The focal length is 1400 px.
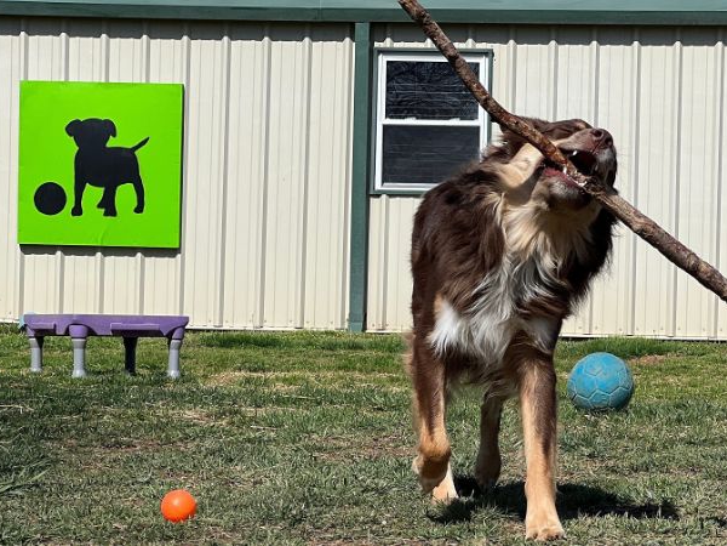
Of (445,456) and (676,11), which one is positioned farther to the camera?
(676,11)

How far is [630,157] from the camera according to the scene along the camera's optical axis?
44.8ft

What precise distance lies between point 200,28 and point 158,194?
66.5 inches

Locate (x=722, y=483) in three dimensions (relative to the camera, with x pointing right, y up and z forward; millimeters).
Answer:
(1638, -959, 6335)

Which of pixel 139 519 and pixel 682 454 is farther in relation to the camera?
pixel 682 454

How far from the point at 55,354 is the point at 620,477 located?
244 inches

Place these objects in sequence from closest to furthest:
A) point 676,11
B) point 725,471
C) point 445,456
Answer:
point 445,456 → point 725,471 → point 676,11

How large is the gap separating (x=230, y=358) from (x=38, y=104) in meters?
4.07

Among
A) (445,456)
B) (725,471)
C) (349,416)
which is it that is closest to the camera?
(445,456)

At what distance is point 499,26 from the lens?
1366cm

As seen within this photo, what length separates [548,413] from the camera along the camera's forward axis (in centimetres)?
547

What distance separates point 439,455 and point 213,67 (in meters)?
9.06

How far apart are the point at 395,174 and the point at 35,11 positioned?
3850 mm

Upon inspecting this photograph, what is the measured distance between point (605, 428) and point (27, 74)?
8253 millimetres

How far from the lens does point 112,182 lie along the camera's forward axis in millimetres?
13896

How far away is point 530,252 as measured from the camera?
539 cm

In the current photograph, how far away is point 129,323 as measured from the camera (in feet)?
32.9

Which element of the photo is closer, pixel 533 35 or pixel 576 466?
pixel 576 466

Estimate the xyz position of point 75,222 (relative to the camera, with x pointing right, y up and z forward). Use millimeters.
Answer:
(-2848, 498, 13988)

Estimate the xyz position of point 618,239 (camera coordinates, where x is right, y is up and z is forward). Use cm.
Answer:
(246, 32, 1344)

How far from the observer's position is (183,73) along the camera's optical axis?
13.9 m

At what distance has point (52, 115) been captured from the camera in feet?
45.8

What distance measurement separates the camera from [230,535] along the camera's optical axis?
531 cm
